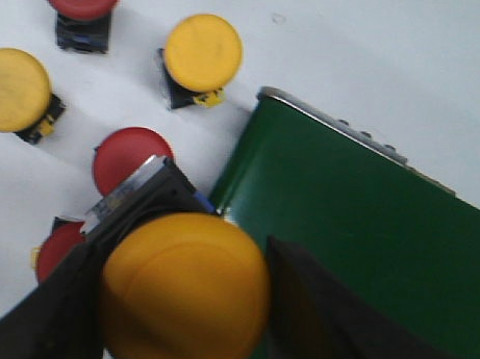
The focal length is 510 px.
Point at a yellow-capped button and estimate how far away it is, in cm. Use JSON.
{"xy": [185, 297], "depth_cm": 10.9}
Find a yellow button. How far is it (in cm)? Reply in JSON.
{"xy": [7, 83], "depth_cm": 23.0}
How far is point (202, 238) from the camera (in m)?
0.111
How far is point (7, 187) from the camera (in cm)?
30.0
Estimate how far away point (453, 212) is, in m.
0.262
